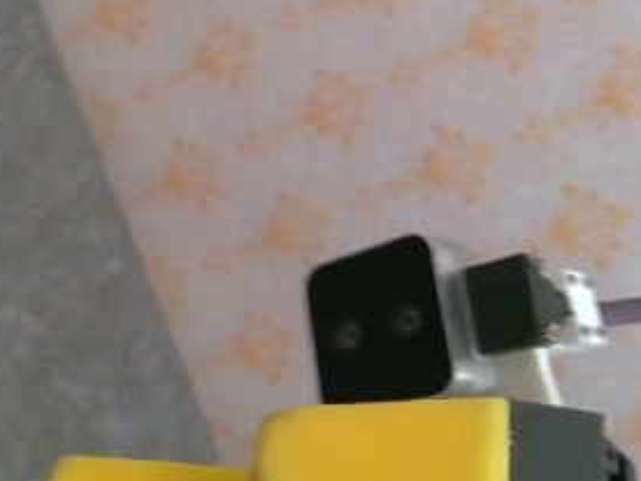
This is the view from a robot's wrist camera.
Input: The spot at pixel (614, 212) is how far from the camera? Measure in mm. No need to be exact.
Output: I'd say 632 millimeters.
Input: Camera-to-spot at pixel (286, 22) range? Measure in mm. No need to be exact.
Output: It's about 672 millimeters away.
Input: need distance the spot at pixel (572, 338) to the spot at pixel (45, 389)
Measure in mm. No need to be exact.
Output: Best guess: 332 millimeters.
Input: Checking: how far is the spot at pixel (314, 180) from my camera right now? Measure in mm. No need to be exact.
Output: 680 millimeters.
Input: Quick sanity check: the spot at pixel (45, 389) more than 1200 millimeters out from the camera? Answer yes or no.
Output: no
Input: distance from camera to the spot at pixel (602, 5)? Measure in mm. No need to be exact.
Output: 619 millimeters or so.
